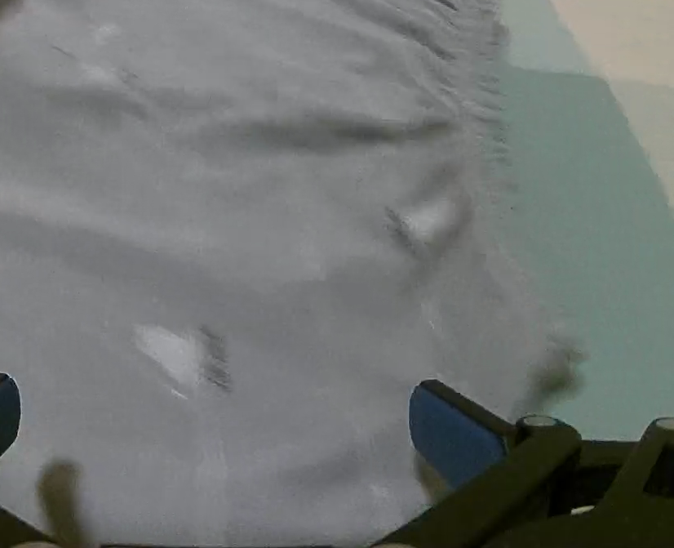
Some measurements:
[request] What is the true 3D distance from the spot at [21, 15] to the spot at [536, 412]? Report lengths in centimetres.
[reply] 32
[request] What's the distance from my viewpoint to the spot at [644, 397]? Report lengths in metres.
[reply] 0.19
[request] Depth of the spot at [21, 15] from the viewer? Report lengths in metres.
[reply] 0.28
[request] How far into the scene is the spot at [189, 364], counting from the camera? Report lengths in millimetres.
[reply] 184
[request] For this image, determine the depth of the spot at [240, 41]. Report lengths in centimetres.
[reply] 28
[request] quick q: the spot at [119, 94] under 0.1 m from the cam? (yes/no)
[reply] no
